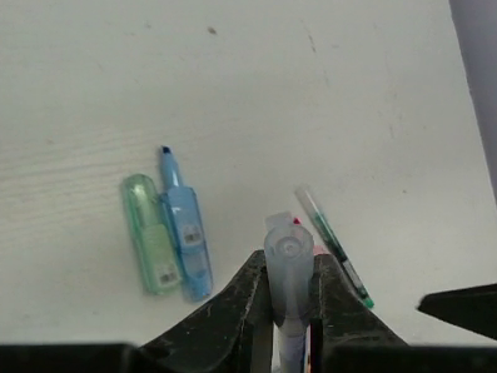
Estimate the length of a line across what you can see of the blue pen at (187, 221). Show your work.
True size ≈ 2.3 cm
Edge pixels: (170, 225), (200, 219)
Apparent size = √((200 - 170)² + (225 - 219)²) = 31 px
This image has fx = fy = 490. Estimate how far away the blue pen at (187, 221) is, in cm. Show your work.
Distance = focal length · true size / apparent size = 490 · 2.3 / 31 = 36.4 cm
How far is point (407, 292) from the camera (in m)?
0.535
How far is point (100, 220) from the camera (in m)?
0.331
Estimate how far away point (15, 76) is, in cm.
30.6
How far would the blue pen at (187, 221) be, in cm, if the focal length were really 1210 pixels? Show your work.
Distance = focal length · true size / apparent size = 1210 · 2.3 / 31 = 89.8 cm
